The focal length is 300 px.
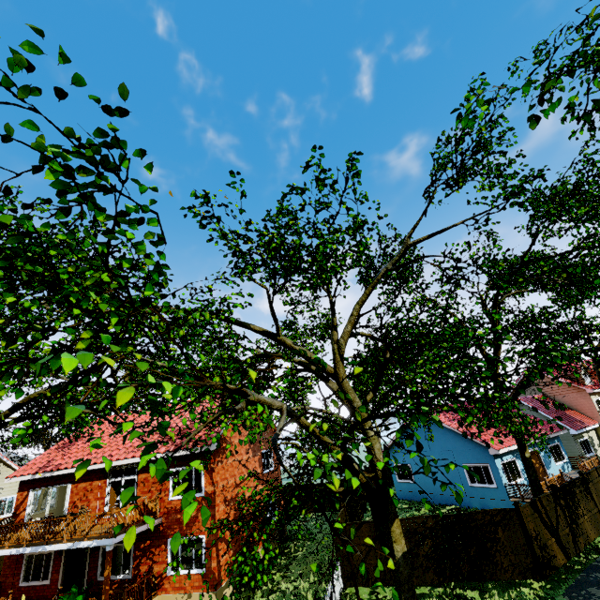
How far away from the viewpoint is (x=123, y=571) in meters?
14.8

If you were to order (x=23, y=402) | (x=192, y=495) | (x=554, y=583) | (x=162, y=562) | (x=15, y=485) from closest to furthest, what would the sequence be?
(x=192, y=495), (x=23, y=402), (x=554, y=583), (x=162, y=562), (x=15, y=485)

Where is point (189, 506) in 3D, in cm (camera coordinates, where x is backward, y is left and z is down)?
(-223, 82, 153)

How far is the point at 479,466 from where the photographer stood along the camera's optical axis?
20.9 m

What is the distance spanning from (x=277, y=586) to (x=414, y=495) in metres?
15.2

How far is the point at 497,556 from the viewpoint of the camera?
40.9 feet

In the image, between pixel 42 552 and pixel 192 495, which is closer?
pixel 192 495

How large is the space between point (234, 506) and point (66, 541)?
7435 millimetres

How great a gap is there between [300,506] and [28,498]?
61.9 feet

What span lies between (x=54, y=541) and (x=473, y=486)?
24620 millimetres

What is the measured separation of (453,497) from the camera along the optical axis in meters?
22.3

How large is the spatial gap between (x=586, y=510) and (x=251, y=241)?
20918mm

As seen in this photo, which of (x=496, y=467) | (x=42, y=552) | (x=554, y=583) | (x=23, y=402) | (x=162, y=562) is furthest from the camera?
(x=496, y=467)

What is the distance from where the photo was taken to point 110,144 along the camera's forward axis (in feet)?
7.62

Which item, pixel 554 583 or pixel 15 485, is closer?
pixel 554 583

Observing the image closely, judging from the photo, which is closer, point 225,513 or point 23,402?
point 23,402

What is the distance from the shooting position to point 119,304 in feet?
11.4

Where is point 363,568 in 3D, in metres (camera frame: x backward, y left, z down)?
(-2.34, -0.49, 2.09)

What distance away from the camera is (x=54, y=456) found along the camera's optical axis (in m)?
18.8

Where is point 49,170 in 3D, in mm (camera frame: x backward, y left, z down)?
(-2297, 1920, -994)

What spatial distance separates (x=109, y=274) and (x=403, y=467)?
3.89 m

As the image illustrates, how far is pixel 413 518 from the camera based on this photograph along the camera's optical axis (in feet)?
44.9

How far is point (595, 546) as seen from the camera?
13.7 m
